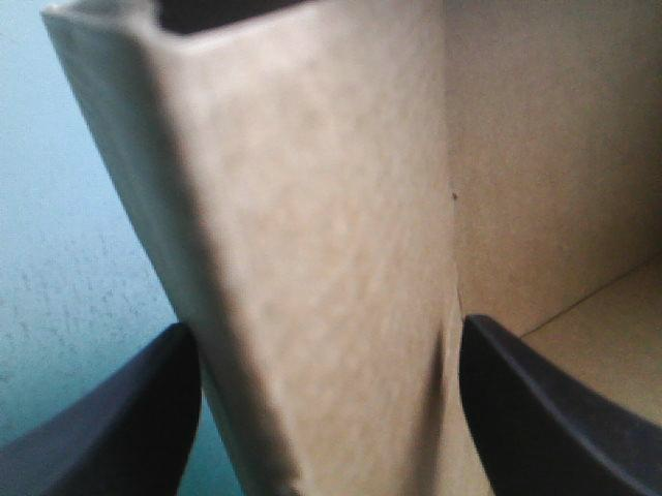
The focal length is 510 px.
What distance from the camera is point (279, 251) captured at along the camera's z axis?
7.9cm

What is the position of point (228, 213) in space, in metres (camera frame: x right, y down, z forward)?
(-0.014, -0.001, 0.074)

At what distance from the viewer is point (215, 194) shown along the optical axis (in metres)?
0.073

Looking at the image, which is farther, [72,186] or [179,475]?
[72,186]

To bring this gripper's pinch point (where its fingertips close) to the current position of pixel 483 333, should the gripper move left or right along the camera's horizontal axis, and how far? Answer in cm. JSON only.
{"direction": "right", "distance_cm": 3.1}

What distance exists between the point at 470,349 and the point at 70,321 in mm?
283

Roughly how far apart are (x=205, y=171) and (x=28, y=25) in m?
0.416

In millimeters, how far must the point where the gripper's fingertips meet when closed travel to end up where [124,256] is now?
279

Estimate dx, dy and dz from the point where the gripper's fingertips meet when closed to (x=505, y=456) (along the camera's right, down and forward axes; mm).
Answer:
(32, 12, -24)

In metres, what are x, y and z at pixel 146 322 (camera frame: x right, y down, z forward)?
(-0.122, 0.068, 0.348)

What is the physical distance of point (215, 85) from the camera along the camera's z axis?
68 mm

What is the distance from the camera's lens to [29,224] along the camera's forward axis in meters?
0.331

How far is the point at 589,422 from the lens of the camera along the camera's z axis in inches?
2.94

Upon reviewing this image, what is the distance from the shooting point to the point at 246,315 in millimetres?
81

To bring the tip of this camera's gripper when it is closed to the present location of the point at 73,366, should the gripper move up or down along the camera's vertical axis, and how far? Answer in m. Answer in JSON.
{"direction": "down", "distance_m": 0.055}

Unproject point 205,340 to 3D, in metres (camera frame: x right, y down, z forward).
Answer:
(-0.023, 0.022, 0.096)

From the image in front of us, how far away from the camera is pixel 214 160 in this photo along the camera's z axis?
0.071 m

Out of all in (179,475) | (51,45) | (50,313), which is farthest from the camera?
(51,45)

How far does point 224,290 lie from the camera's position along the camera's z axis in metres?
0.079

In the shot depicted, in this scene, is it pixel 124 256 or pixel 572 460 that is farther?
pixel 124 256

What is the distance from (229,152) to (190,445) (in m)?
0.071

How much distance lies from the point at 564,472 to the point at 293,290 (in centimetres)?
4.7

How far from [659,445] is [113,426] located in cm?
7.6

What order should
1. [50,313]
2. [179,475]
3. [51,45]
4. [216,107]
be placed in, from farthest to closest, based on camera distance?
[51,45]
[50,313]
[179,475]
[216,107]

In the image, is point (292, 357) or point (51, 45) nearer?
point (292, 357)

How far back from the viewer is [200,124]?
0.226 ft

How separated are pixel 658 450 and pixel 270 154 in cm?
6.5
